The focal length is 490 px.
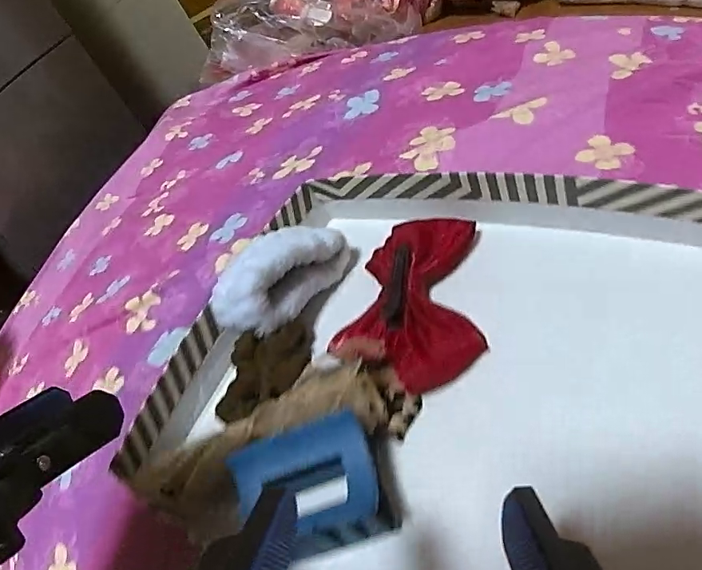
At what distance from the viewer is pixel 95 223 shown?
0.642 meters

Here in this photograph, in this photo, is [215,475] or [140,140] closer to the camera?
[215,475]

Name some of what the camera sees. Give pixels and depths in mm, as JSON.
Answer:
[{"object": "red bow clip", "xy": [417, 304], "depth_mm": 239}, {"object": "leopard-print bow", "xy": [225, 456], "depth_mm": 204}, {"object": "brown scrunchie", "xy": [265, 368], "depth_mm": 247}]

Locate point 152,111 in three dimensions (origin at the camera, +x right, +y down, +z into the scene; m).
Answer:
(-0.724, -0.657, 1.617)

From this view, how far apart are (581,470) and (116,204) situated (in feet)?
2.205

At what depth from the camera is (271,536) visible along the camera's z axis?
0.094m

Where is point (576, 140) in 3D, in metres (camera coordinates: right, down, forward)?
(0.152, -0.106, 0.304)

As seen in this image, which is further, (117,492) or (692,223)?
(117,492)

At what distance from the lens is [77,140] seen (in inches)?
46.95

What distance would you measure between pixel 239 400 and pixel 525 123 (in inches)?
10.59

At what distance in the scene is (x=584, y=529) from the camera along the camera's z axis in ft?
0.482

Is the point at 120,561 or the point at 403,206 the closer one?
the point at 120,561

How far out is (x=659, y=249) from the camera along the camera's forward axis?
0.214 meters

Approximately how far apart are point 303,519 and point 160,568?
112 millimetres

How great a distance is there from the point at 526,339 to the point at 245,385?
0.142 meters

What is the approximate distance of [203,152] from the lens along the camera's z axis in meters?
0.603

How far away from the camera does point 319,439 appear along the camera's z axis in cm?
19.1

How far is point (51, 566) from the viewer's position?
0.821 ft
